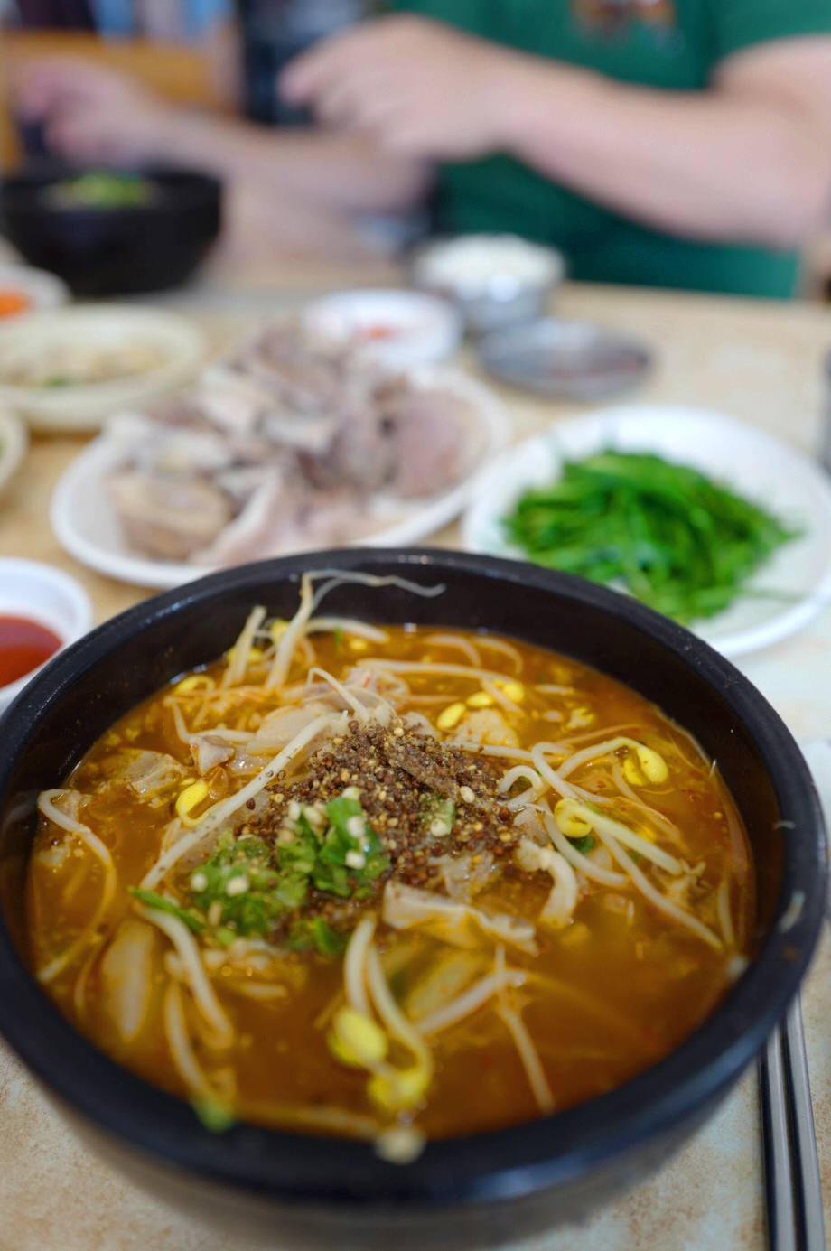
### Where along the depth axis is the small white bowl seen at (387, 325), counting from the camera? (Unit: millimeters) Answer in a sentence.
Looking through the camera, the small white bowl seen at (387, 325) is about 672mm away.

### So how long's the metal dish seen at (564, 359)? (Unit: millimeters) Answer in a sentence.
Judging from the image, the metal dish seen at (564, 359) is about 95mm long.

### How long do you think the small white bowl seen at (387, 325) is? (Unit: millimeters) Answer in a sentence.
The longest visible dimension of the small white bowl seen at (387, 325) is 94mm.

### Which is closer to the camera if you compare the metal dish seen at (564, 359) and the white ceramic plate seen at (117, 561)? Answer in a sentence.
Of the white ceramic plate seen at (117, 561) and the metal dish seen at (564, 359), the one nearer the lens is the white ceramic plate.

